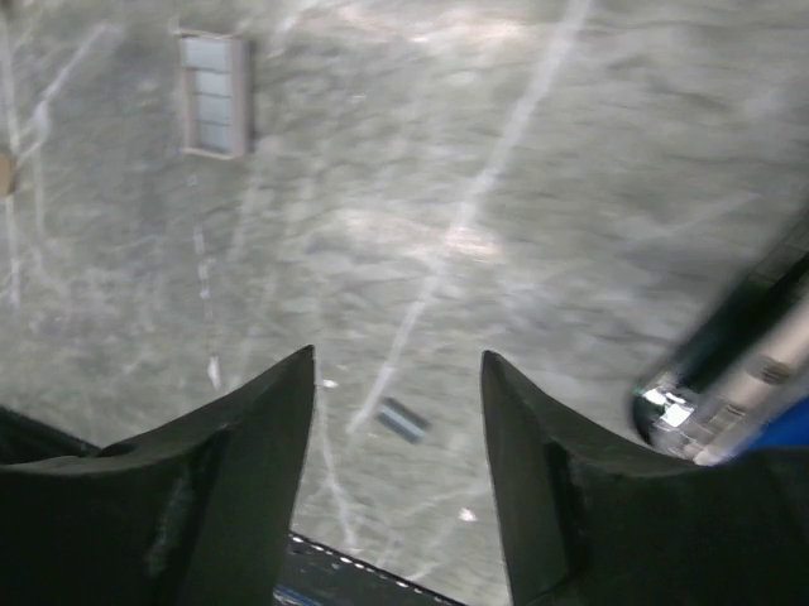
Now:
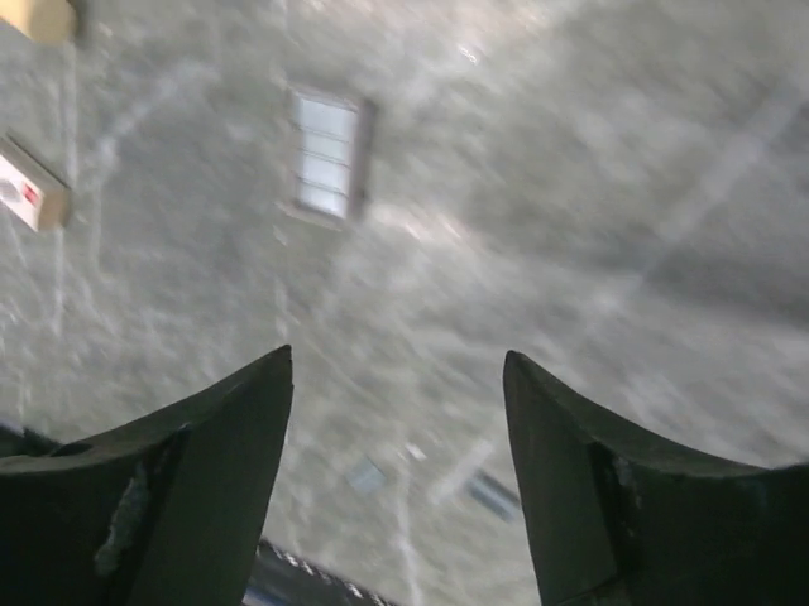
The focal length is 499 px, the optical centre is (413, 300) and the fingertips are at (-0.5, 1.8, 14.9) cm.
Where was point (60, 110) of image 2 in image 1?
out of view
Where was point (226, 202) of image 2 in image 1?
[143, 153]
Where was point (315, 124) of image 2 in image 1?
[205, 67]
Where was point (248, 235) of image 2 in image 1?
[163, 183]
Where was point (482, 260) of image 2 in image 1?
[358, 182]
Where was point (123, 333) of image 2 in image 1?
[71, 296]
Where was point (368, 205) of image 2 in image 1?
[258, 139]
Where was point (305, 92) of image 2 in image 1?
[195, 37]
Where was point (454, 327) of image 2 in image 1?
[343, 252]
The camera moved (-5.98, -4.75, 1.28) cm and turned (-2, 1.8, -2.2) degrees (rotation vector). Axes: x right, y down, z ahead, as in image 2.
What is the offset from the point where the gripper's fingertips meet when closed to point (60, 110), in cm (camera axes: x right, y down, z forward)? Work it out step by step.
In image 1: out of view, so can't triangulate
Estimated depth: about 27.2 cm
Right of the camera: about -19.6 cm
Down from the camera: about -10.5 cm
Offset = (right, down, depth) - fingertips = (-19.6, -10.5, 27.2) - (-0.5, 1.8, 14.9) = (-19.1, -12.3, 12.3) cm
Between the fingers? no
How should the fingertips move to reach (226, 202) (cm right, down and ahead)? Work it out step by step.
In image 1: (143, 153)
Lens distortion: small
Without the rotation = (143, 153) rotated by (2, -1.8, 2.2) degrees = (126, 120)
Disparity in x = 126 - 226 = -100 px
Pixels from centre = 126 - 413 = -287 px
Depth = (focal length * move right - pixels from centre * move ahead) / disparity = (499 * (-5.98) - (-287) * 1.28) / (-100) = (-2984.02 - (-367.36)) / (-100) = -2616.66 / (-100) = 26.2 cm
Right of the camera = (x - centre x) * depth / focal length = (226 - 413) * 26.2 / 499 = -9.8 cm
Down from the camera = (y - centre y) * depth / focal length = (202 - 300) * 26.2 / 499 = -5.1 cm
Offset = (right, down, depth) - fingertips = (-9.8, -5.1, 26.2) - (-0.5, 1.8, 14.9) = (-9.3, -6.9, 11.3) cm
Between the fingers? no
